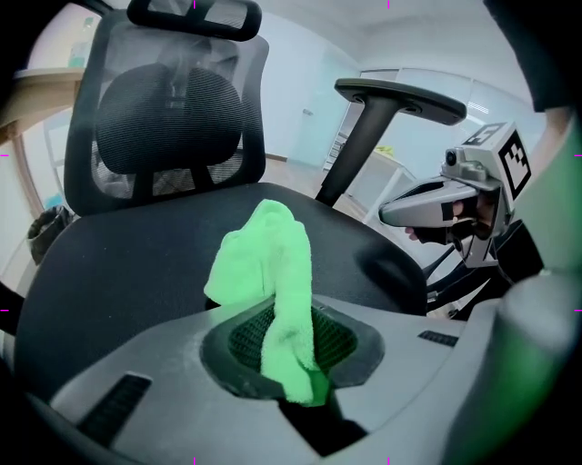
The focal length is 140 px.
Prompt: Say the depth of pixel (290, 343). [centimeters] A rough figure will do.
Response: 9

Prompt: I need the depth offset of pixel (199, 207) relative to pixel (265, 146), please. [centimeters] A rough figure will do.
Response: -200

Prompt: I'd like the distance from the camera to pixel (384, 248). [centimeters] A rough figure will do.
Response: 19

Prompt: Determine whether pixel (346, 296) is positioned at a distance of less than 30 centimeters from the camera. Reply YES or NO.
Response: YES

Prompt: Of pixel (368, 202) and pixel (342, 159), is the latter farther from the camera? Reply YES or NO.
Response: NO

